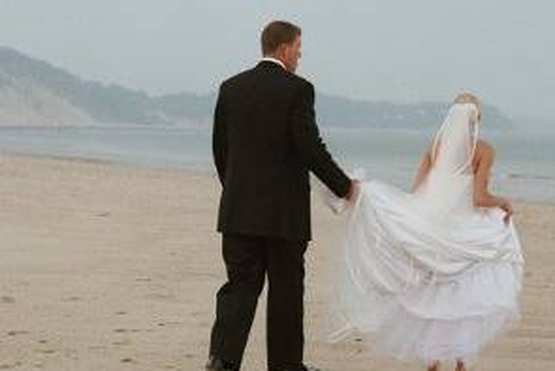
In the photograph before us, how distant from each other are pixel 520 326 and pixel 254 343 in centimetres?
202

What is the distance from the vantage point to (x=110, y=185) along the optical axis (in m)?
26.5

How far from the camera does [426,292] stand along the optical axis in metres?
7.67

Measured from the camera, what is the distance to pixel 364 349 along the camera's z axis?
9.10 m

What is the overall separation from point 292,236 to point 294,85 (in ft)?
2.62

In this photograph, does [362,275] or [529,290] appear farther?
[529,290]

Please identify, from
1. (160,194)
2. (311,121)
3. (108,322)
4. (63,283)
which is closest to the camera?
(311,121)

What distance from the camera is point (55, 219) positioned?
17534mm

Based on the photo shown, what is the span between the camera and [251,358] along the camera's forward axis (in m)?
8.67

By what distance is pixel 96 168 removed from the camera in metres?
36.8

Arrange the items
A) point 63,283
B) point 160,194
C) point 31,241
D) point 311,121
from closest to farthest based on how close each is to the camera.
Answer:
point 311,121
point 63,283
point 31,241
point 160,194

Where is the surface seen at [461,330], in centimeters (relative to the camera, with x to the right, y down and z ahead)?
(99, 78, 763)

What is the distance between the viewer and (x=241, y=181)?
7596 millimetres

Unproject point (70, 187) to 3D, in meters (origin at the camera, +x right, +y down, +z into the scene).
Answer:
(-3.59, 0.03, 24.67)

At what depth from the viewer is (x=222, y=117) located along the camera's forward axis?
306 inches

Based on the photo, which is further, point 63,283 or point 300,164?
point 63,283

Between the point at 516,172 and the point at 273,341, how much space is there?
4520 cm

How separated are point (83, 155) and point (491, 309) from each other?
1900 inches

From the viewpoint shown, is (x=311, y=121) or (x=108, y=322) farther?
(x=108, y=322)

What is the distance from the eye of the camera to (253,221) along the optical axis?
7.51 metres

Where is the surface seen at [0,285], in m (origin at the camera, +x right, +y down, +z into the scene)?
(-2.23, 0.80, 11.44)

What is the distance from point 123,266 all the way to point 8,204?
22.3ft

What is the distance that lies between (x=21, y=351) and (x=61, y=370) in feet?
2.24
